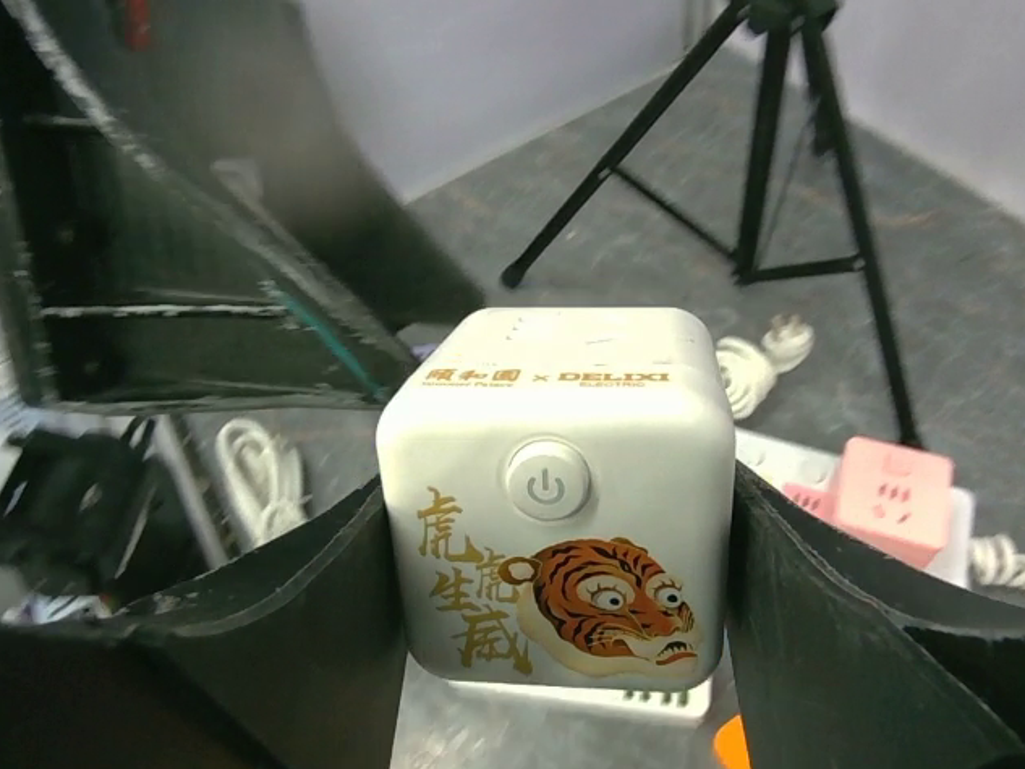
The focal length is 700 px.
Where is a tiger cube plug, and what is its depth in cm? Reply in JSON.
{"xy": [556, 428], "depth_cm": 10.4}
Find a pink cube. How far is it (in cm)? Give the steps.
Location: (894, 478)
Opposite edges: (834, 489), (949, 516)
Apparent size = sqrt((949 - 834)^2 + (516 - 489)^2) = 118 px
Actual size: about 6.3 cm
Distance = focal length * actual size / apparent size = 700 * 6.3 / 118 = 37.4 cm
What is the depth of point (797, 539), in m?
0.10
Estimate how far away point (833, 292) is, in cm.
60.0
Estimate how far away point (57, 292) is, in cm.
14.9
